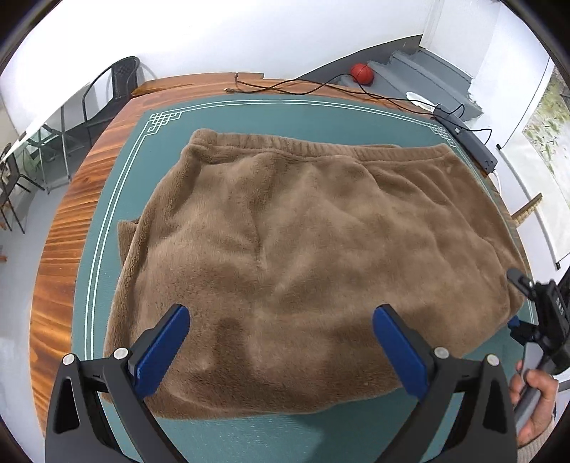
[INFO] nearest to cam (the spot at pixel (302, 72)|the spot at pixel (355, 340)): spot at pixel (355, 340)
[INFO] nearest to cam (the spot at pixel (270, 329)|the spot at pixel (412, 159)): spot at pixel (270, 329)
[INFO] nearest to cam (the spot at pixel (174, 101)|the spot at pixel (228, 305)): spot at pixel (228, 305)
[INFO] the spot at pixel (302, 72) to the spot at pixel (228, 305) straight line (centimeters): 197.1
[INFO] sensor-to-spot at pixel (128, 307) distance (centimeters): 13.9
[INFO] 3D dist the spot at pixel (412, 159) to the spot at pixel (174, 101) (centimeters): 49.2
